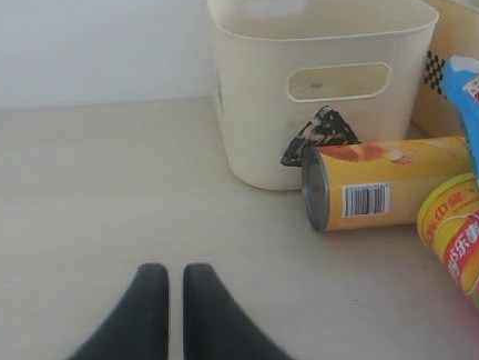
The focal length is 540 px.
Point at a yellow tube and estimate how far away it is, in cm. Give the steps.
Location: (391, 196)
Opposite edges: (302, 191), (451, 178)
Size in the image = sqrt((451 - 302)**2 + (191 - 178)**2) = 150 px
Actual size ~ 11.4 cm
Distance = focal length * actual size / size in the image = 540 * 11.4 / 150 = 41.0 cm
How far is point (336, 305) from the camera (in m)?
0.381
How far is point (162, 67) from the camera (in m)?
0.674
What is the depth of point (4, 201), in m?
0.512
